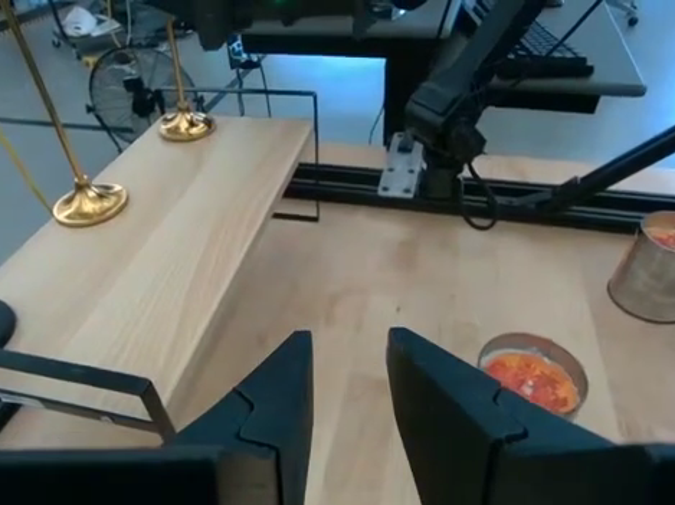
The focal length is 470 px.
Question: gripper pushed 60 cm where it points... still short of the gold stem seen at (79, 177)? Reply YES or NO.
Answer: NO

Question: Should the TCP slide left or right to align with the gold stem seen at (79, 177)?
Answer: Left

